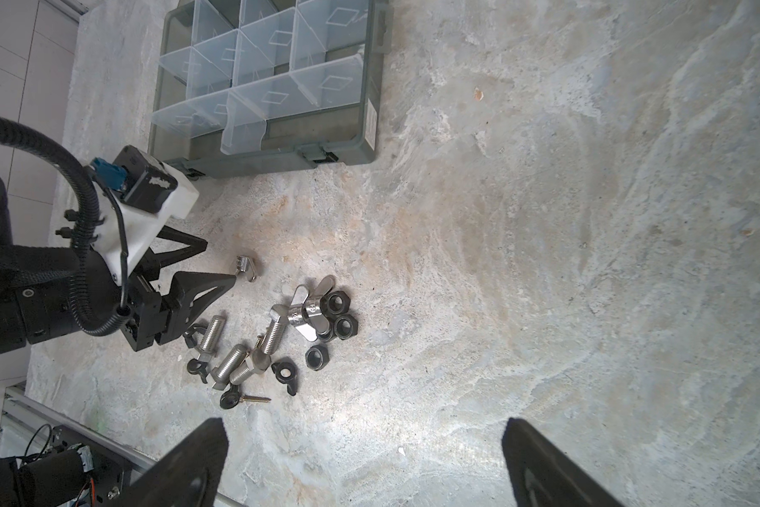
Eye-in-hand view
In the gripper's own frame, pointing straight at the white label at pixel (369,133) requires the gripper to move up.
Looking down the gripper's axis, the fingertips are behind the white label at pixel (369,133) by 221 mm.
